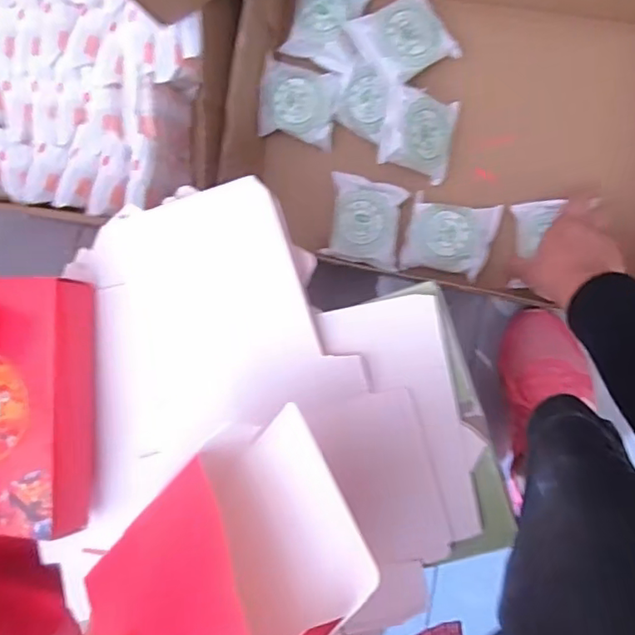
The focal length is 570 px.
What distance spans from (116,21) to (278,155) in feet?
0.651

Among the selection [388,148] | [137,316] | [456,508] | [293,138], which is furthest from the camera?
[293,138]

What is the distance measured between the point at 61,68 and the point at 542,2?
0.498 meters

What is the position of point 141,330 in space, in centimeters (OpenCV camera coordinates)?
(-13.7, 1.1, 46.4)

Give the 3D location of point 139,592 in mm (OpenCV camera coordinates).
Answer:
(-108, 169, 354)

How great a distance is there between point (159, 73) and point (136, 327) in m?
0.277

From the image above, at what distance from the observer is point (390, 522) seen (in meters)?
0.429

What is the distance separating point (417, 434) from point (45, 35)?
55.8cm

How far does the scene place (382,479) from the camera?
43.0cm

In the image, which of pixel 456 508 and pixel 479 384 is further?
pixel 479 384

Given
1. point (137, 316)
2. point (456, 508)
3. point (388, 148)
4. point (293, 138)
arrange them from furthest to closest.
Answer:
1. point (293, 138)
2. point (388, 148)
3. point (137, 316)
4. point (456, 508)

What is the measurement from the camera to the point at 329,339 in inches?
16.90

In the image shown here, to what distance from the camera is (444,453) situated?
420 mm

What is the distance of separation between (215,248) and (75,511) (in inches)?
9.17

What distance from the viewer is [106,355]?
0.479 m

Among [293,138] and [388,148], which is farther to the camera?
[293,138]

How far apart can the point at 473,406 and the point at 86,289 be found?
0.319m

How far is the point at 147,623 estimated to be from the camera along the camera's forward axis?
346 mm

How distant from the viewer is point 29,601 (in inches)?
21.18

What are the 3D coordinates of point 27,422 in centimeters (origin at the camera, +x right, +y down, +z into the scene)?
(-21.5, 7.9, 44.5)

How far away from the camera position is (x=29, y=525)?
438 millimetres

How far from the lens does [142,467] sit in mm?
468

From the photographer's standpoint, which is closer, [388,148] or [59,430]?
[59,430]
